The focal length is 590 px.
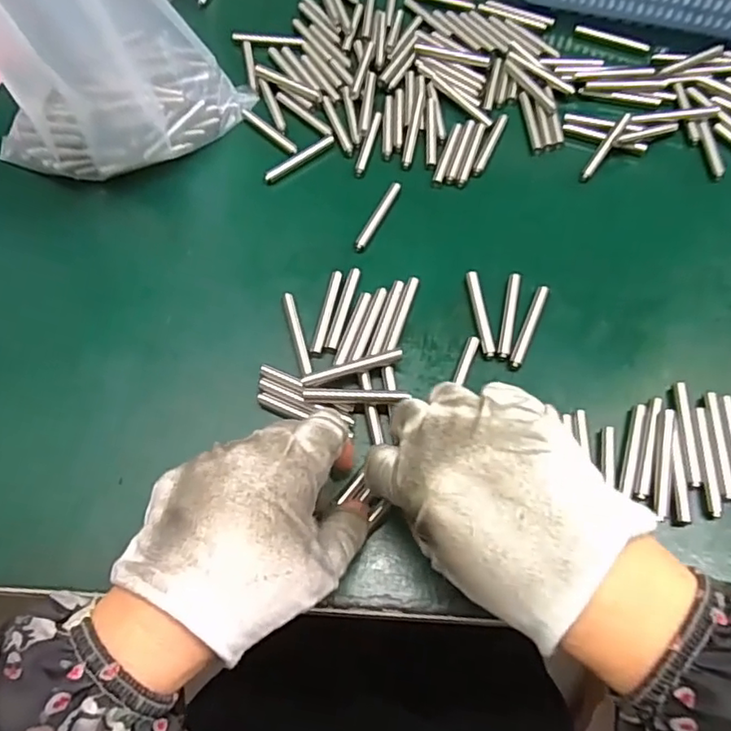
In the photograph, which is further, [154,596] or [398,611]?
[398,611]

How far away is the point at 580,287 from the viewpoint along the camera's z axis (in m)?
0.365

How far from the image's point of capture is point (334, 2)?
49.4 centimetres

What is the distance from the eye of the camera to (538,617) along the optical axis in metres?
0.213

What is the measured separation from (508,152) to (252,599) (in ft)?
1.119

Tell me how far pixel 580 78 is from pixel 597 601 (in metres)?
0.388

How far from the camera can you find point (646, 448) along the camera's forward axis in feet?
1.022

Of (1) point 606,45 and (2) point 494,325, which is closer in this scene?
(2) point 494,325

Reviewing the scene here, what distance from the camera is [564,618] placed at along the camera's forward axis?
0.208 m

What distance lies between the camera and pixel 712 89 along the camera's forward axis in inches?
17.30

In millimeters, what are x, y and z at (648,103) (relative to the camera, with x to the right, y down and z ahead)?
(209, -193, 439)

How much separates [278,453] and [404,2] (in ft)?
1.399

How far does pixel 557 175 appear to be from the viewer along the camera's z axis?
1.342 ft

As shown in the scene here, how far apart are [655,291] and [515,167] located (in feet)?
0.420

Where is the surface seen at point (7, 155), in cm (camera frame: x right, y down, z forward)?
(-25.3, -14.8, 41.8)

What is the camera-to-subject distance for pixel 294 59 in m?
0.466

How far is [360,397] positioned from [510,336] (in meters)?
0.096

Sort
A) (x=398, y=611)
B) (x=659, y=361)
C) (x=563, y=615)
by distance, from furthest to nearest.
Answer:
(x=659, y=361) → (x=398, y=611) → (x=563, y=615)

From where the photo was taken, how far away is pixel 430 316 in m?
0.357

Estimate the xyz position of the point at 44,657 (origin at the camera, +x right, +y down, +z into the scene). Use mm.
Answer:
(-116, 105, 212)

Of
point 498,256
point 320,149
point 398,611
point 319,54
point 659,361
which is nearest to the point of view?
point 398,611

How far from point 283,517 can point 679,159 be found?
1.218 ft

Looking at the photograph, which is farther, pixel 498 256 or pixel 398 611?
pixel 498 256
